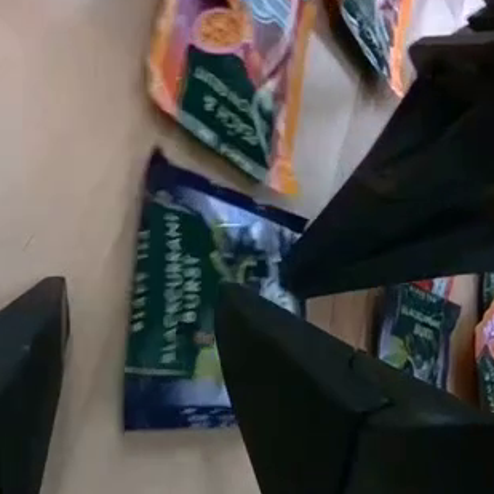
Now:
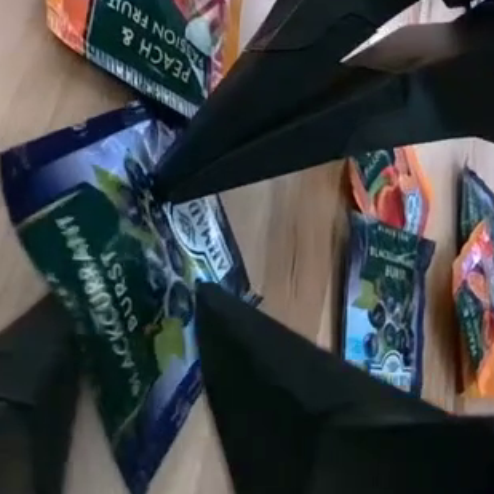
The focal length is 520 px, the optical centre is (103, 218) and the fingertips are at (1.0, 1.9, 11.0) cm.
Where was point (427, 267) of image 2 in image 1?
[452, 330]
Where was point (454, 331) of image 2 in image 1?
[476, 394]
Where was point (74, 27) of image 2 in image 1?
[169, 94]
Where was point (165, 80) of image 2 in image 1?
[237, 142]
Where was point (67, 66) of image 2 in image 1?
[161, 124]
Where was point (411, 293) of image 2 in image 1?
[437, 353]
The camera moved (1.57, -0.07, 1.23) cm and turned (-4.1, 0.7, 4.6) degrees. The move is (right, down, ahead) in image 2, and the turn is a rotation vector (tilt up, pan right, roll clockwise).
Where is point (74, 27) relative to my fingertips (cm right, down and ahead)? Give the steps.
Same point in image 1: (169, 94)
Lens distortion: small
Corrected for the turn = (169, 94) rotated by (4.1, -0.7, -4.6) degrees = (152, 49)
Shift in x = 152 - 74 = 78 px
Pixels from centre = 152 - 103 = 49 px
Depth = (focal length × move right - pixels from centre × move ahead) / shift = (520 × 1.57 - 49 × 1.23) / 78 = (816.4 - 60.27) / 78 = 756.13 / 78 = 9.7 cm
Right of the camera = (x - centre x) × depth / focal length = (74 - 103) × 9.7 / 520 = -0.5 cm
Down from the camera = (y - centre y) × depth / focal length = (27 - 218) × 9.7 / 520 = -3.6 cm
Offset = (right, down, depth) - fingertips = (-0.5, -3.6, 9.7) - (1.0, 1.9, 11.0) = (-1.5, -5.5, -1.3) cm
Would the fingertips close on that exact spot? no
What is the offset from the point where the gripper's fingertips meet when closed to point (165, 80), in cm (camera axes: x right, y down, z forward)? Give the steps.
Same point in image 1: (237, 142)
Lens distortion: small
Corrected for the turn = (237, 142) rotated by (4.1, -0.7, -4.6) degrees = (224, 93)
Shift in x = 224 - 165 = 59 px
Pixels from centre = 224 - 103 = 121 px
Depth = (focal length × move right - pixels from centre × move ahead) / shift = (520 × 1.57 - 121 × 1.23) / 59 = (816.4 - 148.83) / 59 = 667.57 / 59 = 11.3 cm
Right of the camera = (x - centre x) × depth / focal length = (165 - 103) × 11.3 / 520 = 1.3 cm
Down from the camera = (y - centre y) × depth / focal length = (80 - 218) × 11.3 / 520 = -3.0 cm
Offset = (right, down, depth) - fingertips = (1.3, -3.0, 11.3) - (1.0, 1.9, 11.0) = (0.3, -4.9, 0.3) cm
Would the fingertips close on that exact spot? no
